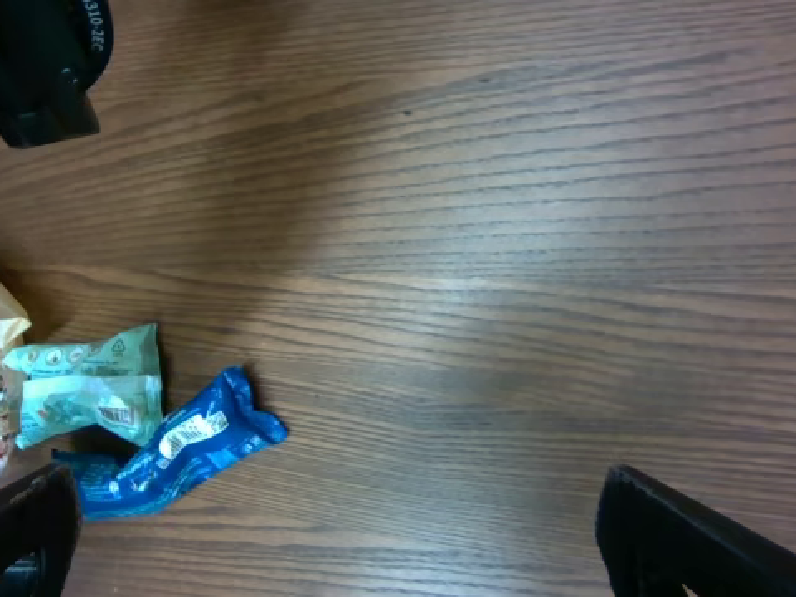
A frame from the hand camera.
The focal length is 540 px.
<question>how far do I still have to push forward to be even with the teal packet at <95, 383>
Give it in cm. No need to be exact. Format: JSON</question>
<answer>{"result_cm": 23}</answer>
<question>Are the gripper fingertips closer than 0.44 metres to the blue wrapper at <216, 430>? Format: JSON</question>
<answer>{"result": true}</answer>
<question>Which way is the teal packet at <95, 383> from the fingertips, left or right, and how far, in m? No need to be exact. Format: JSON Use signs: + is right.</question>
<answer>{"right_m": -0.16}</answer>
